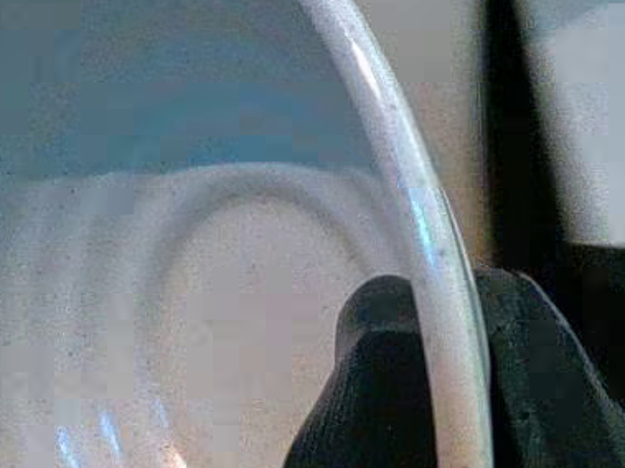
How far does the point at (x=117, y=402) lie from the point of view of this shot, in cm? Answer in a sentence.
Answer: The point at (x=117, y=402) appears at a camera distance of 15.1 centimeters.
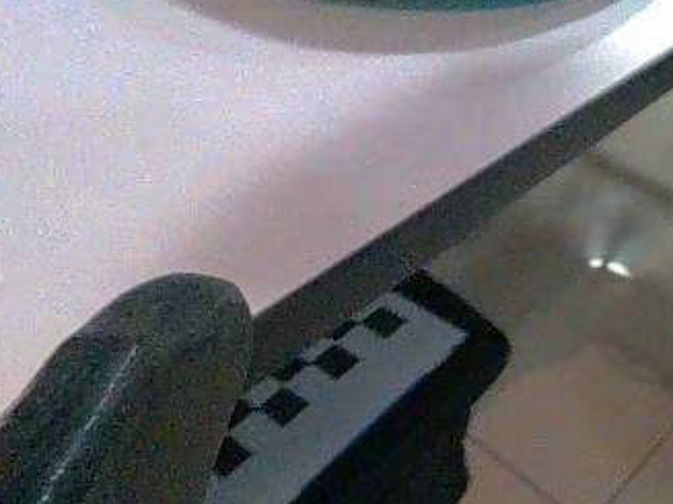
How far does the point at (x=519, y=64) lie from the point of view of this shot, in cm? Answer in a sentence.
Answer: The point at (x=519, y=64) appears at a camera distance of 20.7 centimeters.
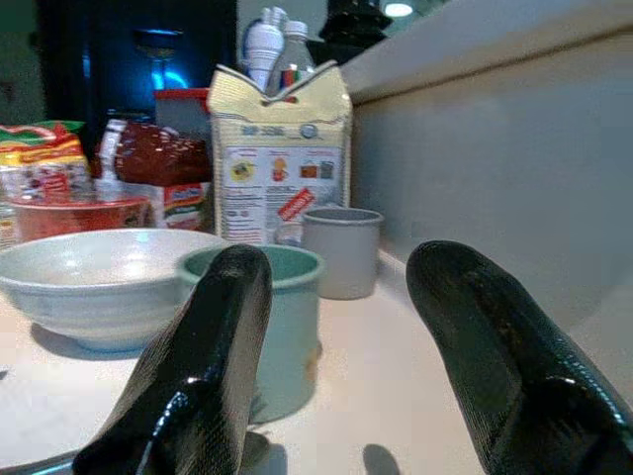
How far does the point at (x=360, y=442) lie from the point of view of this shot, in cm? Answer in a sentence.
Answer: The point at (x=360, y=442) appears at a camera distance of 20.7 centimeters.
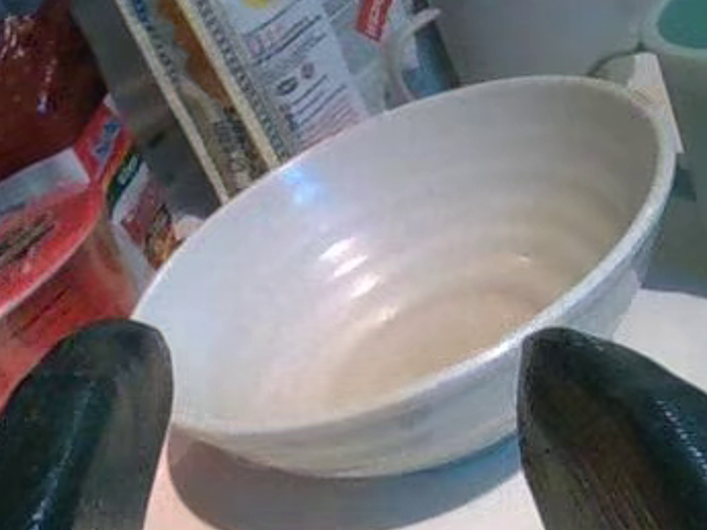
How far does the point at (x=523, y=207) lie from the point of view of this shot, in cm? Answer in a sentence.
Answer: The point at (x=523, y=207) appears at a camera distance of 28.3 centimeters.
